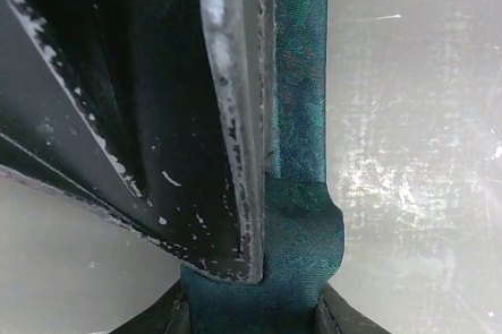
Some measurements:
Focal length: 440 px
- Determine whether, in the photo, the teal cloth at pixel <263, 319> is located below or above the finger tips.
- Below.
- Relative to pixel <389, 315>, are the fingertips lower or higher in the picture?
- Higher.
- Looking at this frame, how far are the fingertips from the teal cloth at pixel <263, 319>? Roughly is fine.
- 3cm.
